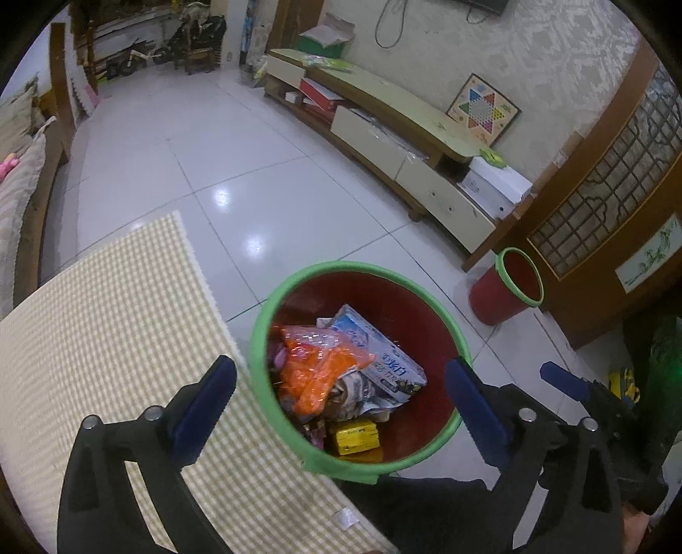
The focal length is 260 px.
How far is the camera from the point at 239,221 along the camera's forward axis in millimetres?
904

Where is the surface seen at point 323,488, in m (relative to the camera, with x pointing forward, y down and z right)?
(0.205, 0.200, -0.018)

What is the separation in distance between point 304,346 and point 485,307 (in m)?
0.854

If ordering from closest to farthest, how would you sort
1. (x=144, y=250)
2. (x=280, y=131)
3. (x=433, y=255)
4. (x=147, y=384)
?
(x=147, y=384), (x=144, y=250), (x=433, y=255), (x=280, y=131)

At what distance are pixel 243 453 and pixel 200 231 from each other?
2.750 ft

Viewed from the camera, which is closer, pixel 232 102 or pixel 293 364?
pixel 293 364

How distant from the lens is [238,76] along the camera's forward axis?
1739 mm

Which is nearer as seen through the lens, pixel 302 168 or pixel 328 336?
pixel 328 336

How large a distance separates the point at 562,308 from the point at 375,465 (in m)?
1.425

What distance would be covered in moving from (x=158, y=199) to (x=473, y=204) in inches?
50.66

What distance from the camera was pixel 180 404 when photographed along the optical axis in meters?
0.070

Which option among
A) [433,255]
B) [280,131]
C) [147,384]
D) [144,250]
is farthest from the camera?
[280,131]

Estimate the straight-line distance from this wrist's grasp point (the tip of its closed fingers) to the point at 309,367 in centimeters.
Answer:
15.1

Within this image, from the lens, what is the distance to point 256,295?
0.779 m

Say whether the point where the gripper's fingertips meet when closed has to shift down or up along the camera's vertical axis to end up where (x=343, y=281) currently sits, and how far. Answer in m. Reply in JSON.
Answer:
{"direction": "up", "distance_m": 0.042}

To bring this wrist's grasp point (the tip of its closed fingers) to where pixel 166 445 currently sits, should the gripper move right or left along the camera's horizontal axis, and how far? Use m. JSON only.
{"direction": "left", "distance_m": 0.053}

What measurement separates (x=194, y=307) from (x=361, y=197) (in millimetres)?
999

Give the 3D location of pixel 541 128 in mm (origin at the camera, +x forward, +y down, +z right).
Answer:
(765, -725, 908)

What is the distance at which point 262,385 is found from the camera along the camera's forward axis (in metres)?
0.215

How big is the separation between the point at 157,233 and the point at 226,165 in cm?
94.0

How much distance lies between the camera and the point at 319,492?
0.202m

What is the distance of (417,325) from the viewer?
36.0cm

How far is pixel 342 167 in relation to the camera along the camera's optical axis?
122.5 cm

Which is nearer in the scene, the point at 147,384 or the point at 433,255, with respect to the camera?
the point at 147,384

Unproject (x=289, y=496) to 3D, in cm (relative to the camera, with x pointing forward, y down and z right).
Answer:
(19.3, 20.5, -5.2)

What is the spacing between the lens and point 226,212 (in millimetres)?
911

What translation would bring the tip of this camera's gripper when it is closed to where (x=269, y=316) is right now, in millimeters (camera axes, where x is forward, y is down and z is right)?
(115, -7, -70)
